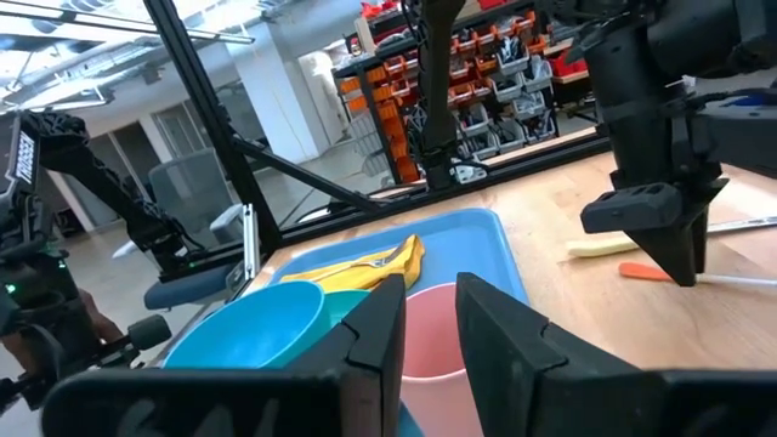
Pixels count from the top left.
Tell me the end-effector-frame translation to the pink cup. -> 1.3 cm right, 8.9 cm down and 4.8 cm forward.
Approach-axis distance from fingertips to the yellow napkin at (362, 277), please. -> 33.0 cm ahead.
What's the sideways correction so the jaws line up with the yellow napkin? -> Probably 4.5 cm left.
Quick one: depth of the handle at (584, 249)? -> Roughly 40.7 cm from the viewpoint.
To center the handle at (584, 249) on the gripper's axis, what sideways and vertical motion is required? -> The gripper should go 19.2 cm right and 11.6 cm down.
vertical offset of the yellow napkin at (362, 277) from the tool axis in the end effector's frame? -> Move 17.9 cm down.
